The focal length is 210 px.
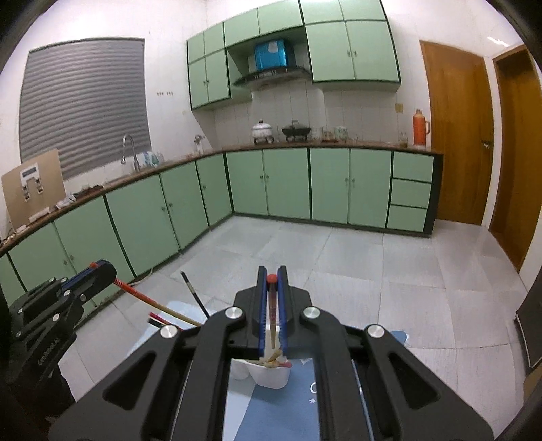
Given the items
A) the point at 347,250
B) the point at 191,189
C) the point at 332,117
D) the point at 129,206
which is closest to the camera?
the point at 129,206

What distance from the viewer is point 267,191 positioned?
6.961 feet

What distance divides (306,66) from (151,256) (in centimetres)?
246.0

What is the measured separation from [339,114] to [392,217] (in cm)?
120.2

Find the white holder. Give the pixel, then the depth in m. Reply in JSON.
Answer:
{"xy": [271, 375], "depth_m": 0.260}

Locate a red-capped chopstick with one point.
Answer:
(273, 312)

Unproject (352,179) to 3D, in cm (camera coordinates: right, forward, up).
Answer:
(69.9, 166.8, 36.6)

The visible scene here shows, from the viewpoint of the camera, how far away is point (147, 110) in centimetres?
169.5

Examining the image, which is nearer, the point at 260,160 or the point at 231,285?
the point at 231,285

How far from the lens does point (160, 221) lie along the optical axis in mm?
1514

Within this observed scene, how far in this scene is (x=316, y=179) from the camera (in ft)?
6.00

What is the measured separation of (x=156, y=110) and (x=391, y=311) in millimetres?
2750

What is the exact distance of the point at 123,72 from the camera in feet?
4.19

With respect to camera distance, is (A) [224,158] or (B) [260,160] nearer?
(B) [260,160]

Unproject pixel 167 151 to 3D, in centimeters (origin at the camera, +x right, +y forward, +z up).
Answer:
(-117.9, 205.5, 80.3)

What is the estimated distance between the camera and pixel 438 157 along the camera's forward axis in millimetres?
1212

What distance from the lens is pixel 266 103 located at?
2226mm

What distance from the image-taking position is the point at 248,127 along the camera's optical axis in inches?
97.08

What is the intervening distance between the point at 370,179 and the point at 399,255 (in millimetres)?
671
